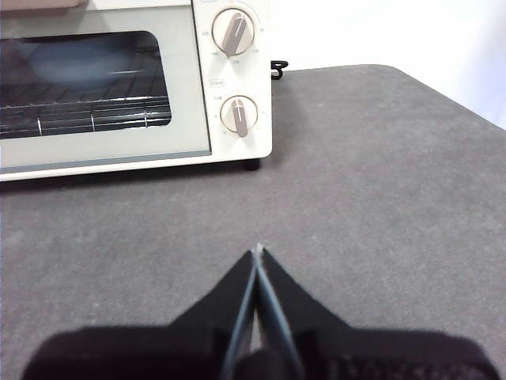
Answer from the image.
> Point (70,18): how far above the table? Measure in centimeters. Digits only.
17.0
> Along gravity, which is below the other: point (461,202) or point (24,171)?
point (461,202)
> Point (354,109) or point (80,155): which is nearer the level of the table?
point (354,109)
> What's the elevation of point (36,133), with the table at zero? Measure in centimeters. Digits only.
7.0
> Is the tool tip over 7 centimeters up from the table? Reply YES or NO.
YES
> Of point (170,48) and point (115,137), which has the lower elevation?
point (115,137)
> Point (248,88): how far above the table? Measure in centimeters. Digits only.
10.4
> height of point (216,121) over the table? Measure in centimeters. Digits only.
7.2
